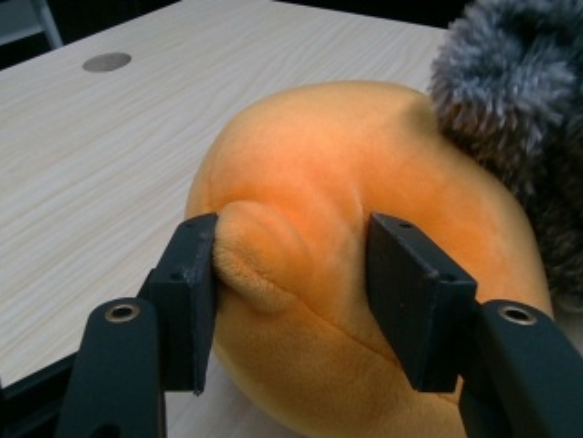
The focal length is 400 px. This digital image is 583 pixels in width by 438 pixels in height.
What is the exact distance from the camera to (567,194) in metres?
0.117

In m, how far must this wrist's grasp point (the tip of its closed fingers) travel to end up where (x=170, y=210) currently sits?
0.138

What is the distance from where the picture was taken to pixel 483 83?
0.354ft

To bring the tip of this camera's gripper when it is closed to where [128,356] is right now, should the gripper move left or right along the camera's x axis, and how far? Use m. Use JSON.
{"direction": "left", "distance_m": 0.023}

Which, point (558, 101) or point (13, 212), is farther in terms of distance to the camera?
point (13, 212)

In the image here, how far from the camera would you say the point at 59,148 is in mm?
277

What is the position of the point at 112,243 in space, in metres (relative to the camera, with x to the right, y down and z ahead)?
(-0.099, 0.014, 0.210)

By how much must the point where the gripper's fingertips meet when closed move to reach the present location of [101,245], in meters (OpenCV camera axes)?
(-0.106, 0.008, 0.097)

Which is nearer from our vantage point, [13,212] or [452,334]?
[452,334]

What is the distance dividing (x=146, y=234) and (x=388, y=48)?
0.314 meters

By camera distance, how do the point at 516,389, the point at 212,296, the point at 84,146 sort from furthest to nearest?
the point at 84,146 → the point at 212,296 → the point at 516,389

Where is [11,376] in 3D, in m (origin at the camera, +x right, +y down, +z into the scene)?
(-0.118, 0.067, 0.156)

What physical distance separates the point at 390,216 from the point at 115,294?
5.85 inches

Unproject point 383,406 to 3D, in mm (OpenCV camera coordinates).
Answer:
(19, 39, 84)

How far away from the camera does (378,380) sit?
0.277ft

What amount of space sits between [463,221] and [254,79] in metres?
0.298

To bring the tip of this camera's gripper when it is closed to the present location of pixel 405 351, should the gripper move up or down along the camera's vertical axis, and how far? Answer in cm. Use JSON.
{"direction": "down", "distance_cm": 1.8}

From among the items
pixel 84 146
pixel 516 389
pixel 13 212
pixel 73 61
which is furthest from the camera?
pixel 73 61

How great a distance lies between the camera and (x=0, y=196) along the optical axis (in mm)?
239

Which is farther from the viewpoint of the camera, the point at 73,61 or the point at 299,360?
the point at 73,61

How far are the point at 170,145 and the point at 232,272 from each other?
22.5 centimetres

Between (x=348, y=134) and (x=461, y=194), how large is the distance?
3.0 cm

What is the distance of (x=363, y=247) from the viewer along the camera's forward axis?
9.2 centimetres

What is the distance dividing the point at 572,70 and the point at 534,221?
4.4cm

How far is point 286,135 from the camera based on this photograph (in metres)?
0.098

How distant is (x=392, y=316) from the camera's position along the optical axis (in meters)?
0.080

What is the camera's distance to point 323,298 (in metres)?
0.085
